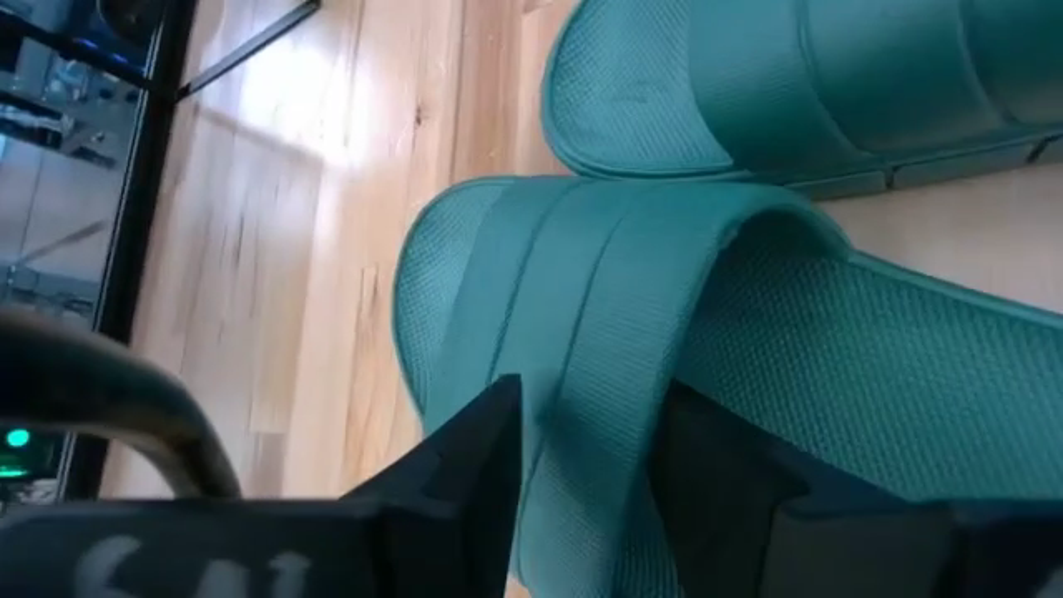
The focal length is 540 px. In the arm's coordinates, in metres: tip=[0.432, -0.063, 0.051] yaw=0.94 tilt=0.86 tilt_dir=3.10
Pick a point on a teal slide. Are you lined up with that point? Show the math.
Teal slide: at (665, 318)
Going straight down, the gripper lands at: (584, 397)
Error right in the picture ≈ 0.023 m
Error up in the picture ≈ 0.009 m
Picture right, in the arm's axes = (cos(yaw), sin(yaw)) = (cos(0.94), sin(0.94)) = (0.590, 0.808)
Picture up, in the arm's axes = (-sin(yaw), cos(yaw)) = (-0.808, 0.590)
Move = error right × picture right + error up × picture up = 0.023 × (0.590, 0.808) + 0.009 × (-0.808, 0.590) = (0.006, 0.024) m
Goal = tip + move = (0.432, -0.063) + (0.006, 0.024) = (0.438, -0.039) m
Length of the move = √(0.006² + 0.024²) = 0.025 m
Lined up (within 0.02 m)? 0.025 ≥ 0.02, so no
